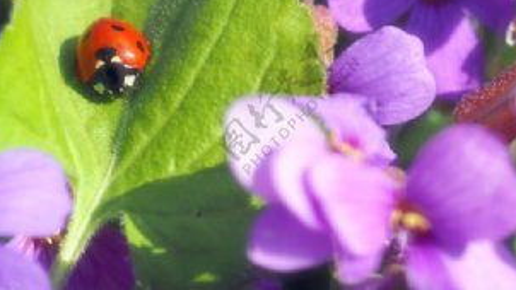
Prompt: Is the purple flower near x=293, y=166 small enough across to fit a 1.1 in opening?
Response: yes

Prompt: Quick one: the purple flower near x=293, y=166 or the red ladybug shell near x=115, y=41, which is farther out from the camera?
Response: My answer is the red ladybug shell.

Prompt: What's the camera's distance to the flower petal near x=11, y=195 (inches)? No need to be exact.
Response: 6 in from the camera.

